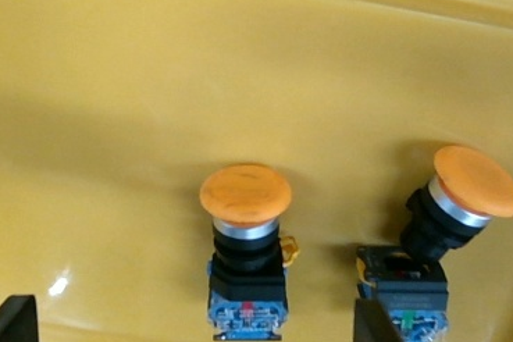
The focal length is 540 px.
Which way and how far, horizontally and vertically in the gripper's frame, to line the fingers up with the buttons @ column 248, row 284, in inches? Go 0.6 inches to the right and 0.8 inches down.
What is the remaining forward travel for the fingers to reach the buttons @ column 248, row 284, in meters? Something like 0.067 meters.
